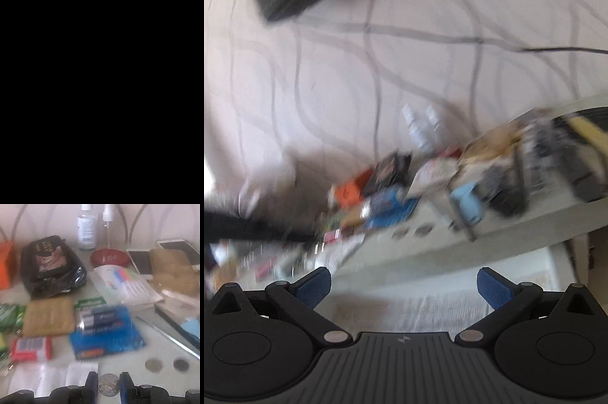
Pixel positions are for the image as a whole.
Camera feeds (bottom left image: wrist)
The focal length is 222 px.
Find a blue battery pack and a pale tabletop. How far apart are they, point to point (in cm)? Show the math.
Blue battery pack: at (106, 333), depth ≈ 26.1 cm
Pale tabletop: at (198, 378), depth ≈ 22.7 cm
Gap across the image ≈ 11.4 cm
Depth gap = 26.1 − 22.7 = 3.4 cm
Straight-line distance = √(gap across the image² + depth gap²) = √(11.4² + 3.4²) = 11.9 cm
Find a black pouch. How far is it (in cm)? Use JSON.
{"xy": [53, 266], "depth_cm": 33.7}
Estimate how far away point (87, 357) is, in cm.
24.2
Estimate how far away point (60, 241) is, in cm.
37.0
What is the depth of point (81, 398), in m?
0.096
